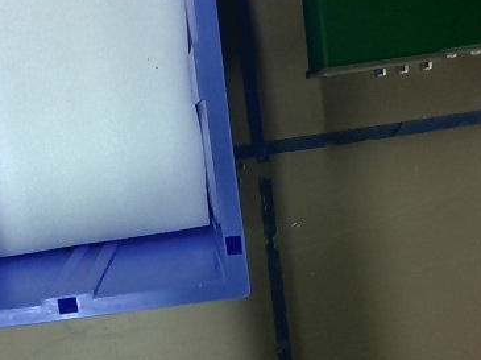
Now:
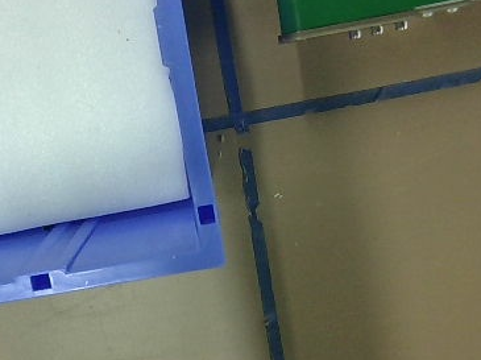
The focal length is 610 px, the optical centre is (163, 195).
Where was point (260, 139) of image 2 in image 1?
[280, 168]
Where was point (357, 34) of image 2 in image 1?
[383, 73]
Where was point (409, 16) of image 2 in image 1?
[434, 57]
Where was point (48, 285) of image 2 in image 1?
[75, 309]
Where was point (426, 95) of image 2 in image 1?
[444, 133]
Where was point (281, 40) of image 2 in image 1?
[308, 75]
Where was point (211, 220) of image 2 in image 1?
[238, 251]
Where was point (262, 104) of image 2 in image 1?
[284, 135]
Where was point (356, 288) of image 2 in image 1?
[369, 319]
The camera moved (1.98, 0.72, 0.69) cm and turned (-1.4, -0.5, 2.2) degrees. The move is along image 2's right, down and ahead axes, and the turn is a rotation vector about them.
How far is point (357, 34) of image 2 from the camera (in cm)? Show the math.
Same point in image 1: (383, 73)
Lens distortion: small
Corrected for the turn = (383, 73) rotated by (1.4, 0.5, -2.2) degrees = (385, 48)
Parallax in x = 385 - 357 = 28 px
Pixels from centre = 385 - 163 = 222 px
Depth = (focal length · move right - pixels from centre · move ahead) / parallax = (610 · 1.98 - 222 · 0.69) / 28 = (1207.8 - 153.18) / 28 = 1054.62 / 28 = 37.7 cm
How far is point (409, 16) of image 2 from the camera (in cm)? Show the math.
Same point in image 1: (434, 57)
Lens distortion: small
Corrected for the turn = (434, 57) rotated by (1.4, 0.5, -2.2) degrees = (436, 30)
Parallax in x = 436 - 409 = 27 px
Pixels from centre = 436 - 163 = 273 px
Depth = (focal length · move right - pixels from centre · move ahead) / parallax = (610 · 1.98 - 273 · 0.69) / 27 = (1207.8 - 188.37) / 27 = 1019.43 / 27 = 37.8 cm
